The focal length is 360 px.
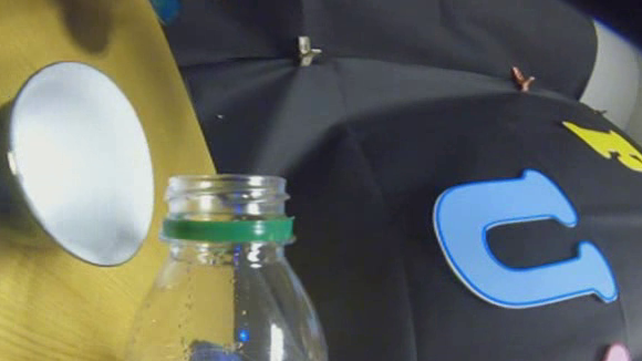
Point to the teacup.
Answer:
(62, 164)

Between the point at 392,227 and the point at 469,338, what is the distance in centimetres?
22.4

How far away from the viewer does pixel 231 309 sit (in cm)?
8.0

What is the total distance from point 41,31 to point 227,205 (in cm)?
14.4

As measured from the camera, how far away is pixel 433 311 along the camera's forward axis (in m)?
0.485

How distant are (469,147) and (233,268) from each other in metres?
0.567

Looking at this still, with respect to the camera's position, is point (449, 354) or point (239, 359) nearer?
point (239, 359)

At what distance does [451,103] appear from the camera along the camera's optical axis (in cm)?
60.3

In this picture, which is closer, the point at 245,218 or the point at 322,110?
the point at 245,218

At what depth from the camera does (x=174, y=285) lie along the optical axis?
3.21 inches

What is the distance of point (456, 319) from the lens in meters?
0.472

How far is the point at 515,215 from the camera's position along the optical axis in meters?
0.528

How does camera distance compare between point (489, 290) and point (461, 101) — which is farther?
point (461, 101)

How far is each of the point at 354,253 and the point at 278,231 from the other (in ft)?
1.495

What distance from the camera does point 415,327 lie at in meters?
0.475

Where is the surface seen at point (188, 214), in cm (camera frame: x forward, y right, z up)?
(8.6, -3.4, -0.9)

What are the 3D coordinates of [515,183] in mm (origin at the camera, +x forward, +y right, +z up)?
(544, 334, 20)

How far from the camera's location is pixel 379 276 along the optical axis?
51.6 centimetres
